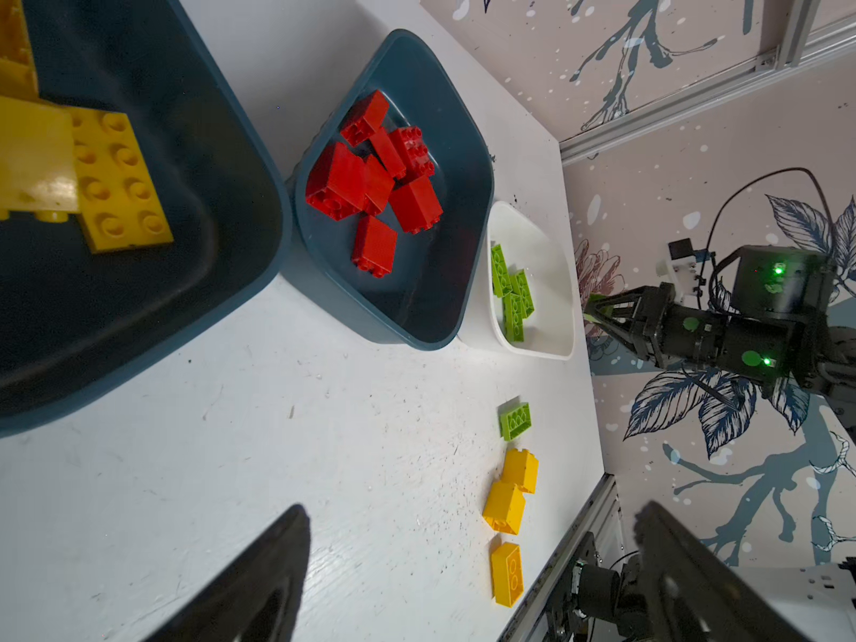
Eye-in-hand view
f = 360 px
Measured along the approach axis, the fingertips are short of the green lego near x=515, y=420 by 12.0 in.
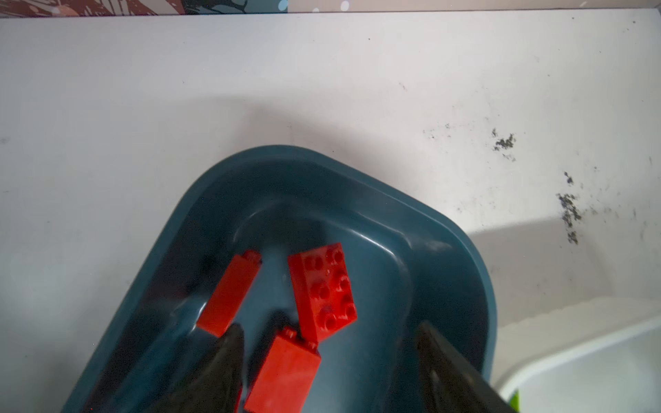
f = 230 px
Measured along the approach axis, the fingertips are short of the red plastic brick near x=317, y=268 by 2.0 in.
